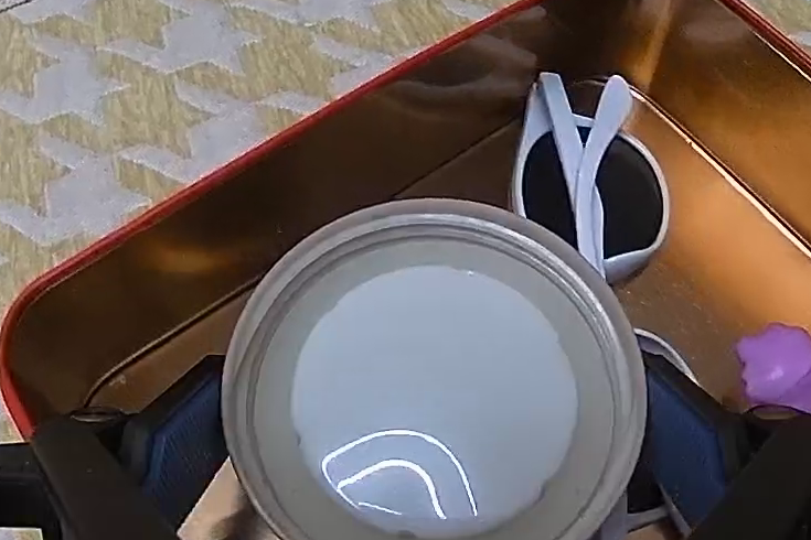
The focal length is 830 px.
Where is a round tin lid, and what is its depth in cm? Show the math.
Position in the image: (433, 376)
Endpoints: (222, 400), (643, 400)
Size in the image = 643 - 222 = 421 px
True size ≈ 6.9 cm
Depth = focal length · true size / size in the image = 830 · 6.9 / 421 = 13.6 cm
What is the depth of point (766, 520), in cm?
7.2
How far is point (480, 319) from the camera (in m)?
0.144
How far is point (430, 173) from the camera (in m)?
0.214
